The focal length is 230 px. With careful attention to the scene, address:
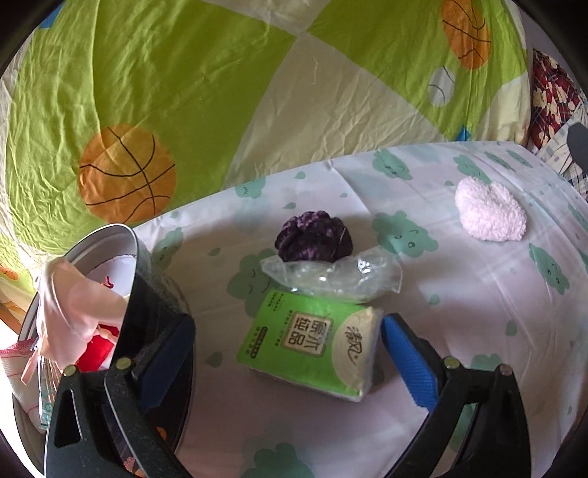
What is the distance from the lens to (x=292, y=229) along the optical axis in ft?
0.55

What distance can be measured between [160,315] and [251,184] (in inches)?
7.92

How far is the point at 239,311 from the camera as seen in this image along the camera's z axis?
0.16m

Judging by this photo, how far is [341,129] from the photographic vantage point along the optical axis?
10.23 inches

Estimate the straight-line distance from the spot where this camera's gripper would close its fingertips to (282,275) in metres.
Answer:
0.02

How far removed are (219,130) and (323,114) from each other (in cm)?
12.8

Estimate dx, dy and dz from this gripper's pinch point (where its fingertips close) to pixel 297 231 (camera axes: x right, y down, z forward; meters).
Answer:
(0.008, -0.050, 0.034)

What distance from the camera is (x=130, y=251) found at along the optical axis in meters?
0.21

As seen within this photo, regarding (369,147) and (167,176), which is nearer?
(167,176)

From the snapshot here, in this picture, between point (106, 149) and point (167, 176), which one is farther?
point (167, 176)

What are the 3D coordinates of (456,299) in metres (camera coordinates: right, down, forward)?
(0.114, 0.033, 0.118)

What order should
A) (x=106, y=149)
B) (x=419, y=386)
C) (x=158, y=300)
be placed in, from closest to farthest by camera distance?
(x=419, y=386), (x=158, y=300), (x=106, y=149)

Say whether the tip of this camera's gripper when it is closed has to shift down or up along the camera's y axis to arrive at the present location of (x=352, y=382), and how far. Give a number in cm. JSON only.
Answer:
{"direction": "down", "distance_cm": 2.5}

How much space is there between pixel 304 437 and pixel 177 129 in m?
0.29

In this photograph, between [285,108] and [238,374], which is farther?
[285,108]

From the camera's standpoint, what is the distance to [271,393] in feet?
0.37

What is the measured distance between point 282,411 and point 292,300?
0.07 metres

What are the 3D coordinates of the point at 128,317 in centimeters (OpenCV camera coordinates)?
(-8.0, 3.3, 8.9)

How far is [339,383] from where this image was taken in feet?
0.29

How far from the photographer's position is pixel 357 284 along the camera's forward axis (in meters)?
0.11

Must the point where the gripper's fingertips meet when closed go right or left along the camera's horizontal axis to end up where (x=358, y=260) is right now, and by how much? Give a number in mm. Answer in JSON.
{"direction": "right", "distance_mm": 39}

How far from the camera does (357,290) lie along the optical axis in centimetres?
11.0

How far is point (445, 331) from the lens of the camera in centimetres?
10.9

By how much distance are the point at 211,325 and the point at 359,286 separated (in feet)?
0.36

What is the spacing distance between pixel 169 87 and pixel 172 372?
24.0cm

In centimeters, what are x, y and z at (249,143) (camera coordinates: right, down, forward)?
(-4.6, -13.2, 25.1)

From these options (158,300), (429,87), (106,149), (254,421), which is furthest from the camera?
(429,87)
